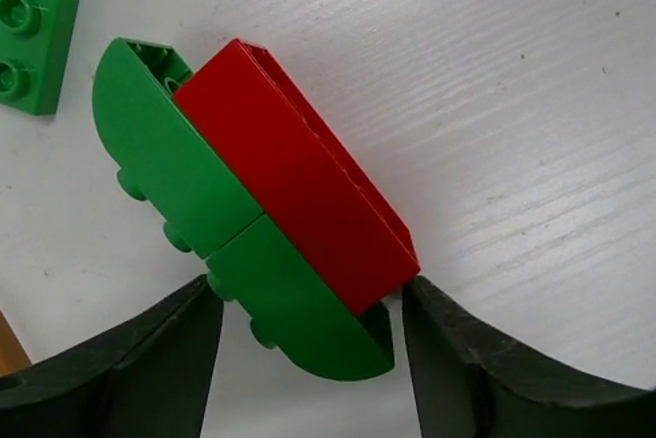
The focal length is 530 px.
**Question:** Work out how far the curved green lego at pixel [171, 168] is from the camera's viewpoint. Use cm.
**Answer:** 11.4 cm

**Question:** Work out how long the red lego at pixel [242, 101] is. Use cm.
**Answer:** 6.3 cm

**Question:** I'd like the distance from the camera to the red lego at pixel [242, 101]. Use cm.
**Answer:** 11.0 cm

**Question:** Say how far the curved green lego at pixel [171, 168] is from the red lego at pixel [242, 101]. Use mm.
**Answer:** 22 mm

